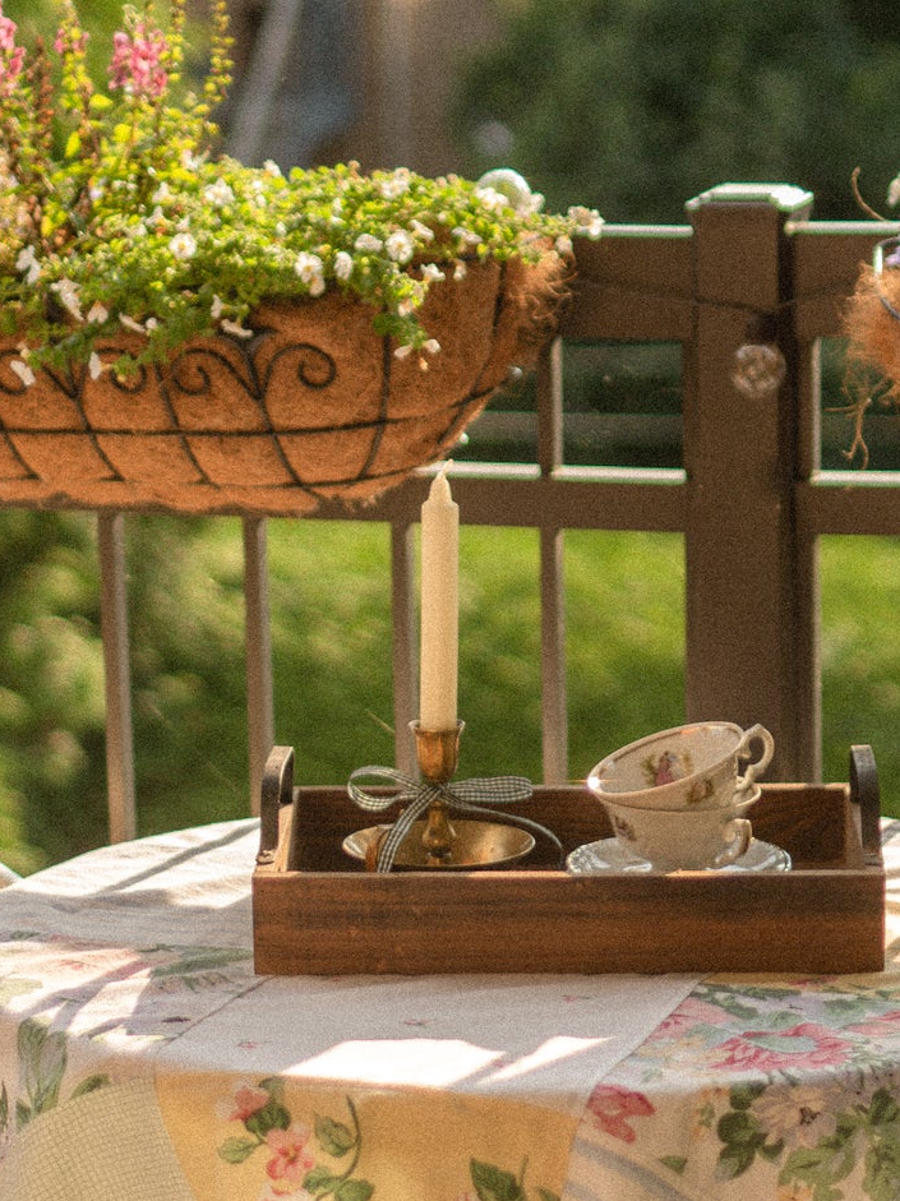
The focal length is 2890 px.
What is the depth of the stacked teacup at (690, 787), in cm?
199.0
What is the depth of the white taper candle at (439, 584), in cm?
199.0
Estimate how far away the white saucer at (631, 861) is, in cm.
201.4
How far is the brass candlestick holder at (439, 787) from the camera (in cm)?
205.5
